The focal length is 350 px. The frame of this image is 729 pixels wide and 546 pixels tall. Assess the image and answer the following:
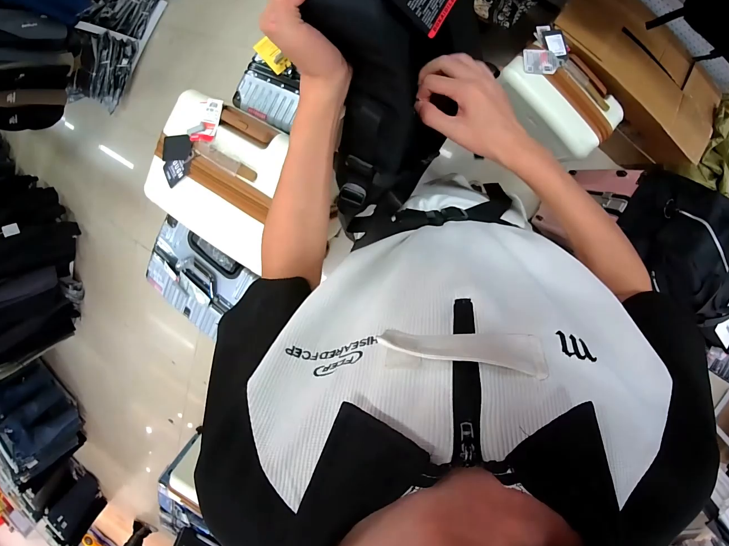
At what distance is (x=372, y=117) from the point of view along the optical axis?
30.3cm

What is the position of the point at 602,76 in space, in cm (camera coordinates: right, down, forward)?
(70.4, -59.8, 72.4)

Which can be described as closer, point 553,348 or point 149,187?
point 553,348

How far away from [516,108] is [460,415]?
1.032 m

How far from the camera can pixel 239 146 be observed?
2.347ft

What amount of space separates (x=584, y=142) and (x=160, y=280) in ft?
4.489

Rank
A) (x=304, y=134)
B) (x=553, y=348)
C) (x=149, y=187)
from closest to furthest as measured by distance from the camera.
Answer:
(x=553, y=348)
(x=304, y=134)
(x=149, y=187)

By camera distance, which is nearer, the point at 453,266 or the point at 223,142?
the point at 453,266

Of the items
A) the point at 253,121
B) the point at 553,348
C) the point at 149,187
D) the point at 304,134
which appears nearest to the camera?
the point at 553,348

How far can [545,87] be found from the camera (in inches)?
29.80

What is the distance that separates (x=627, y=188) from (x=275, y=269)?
93.0 centimetres

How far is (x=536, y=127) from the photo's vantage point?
0.910 m

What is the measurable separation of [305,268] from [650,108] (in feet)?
3.811

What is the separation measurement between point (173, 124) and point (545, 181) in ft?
2.816

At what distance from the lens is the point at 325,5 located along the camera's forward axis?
0.604ft

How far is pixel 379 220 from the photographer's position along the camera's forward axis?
0.443m

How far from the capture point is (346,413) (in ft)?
0.605

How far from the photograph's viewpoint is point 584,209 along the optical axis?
0.296 metres

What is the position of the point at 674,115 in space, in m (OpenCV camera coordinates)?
(1.033, -0.537, 0.707)

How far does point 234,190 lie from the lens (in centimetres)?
74.3

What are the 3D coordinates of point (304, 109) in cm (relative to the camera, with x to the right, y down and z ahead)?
(-5.4, -14.1, 27.1)

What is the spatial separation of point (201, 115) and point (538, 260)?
0.800 metres

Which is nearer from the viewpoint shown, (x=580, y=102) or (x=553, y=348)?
(x=553, y=348)
